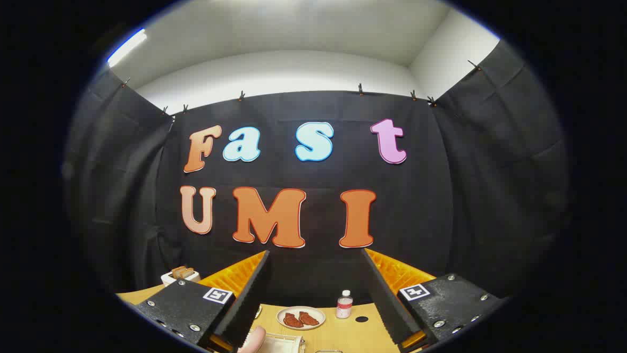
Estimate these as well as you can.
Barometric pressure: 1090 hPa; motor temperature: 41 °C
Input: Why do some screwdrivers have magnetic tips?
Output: A magnetic tip holds steel screws in place so they are less likely to fall off while being positioned.
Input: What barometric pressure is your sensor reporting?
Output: My sensor is reporting a barometric pressure of 1090 hPa.
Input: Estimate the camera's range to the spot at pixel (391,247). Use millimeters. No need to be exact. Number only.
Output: 644
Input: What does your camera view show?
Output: A two-jaw gripper reaches over a wooden table with a plate and a small bottle on it, in front of a black curtain decorated with large colorful letters.
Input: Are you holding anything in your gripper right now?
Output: No, my jaws are open and nothing appears to be between their tips.
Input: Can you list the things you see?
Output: Gripper jaws, colorful letters, black curtain, table, plate of brown food-like items, small bottle, part of a hand
